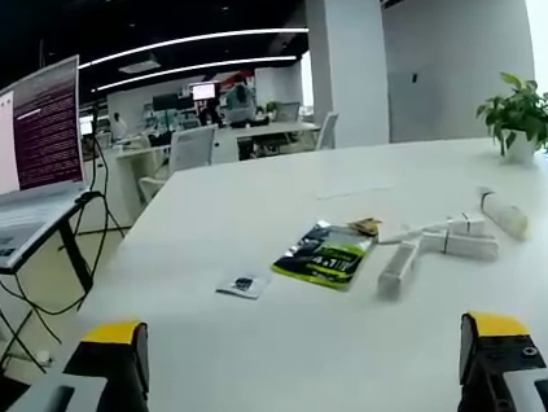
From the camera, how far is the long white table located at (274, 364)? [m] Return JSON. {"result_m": 0.23}
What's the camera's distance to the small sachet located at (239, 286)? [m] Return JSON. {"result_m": 0.35}
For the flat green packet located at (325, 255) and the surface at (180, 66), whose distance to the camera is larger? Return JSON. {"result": "surface at (180, 66)"}
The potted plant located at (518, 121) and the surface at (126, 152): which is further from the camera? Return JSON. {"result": "surface at (126, 152)"}
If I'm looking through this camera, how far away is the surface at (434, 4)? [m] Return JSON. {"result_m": 2.36}
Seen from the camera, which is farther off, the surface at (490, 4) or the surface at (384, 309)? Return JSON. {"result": "surface at (490, 4)"}
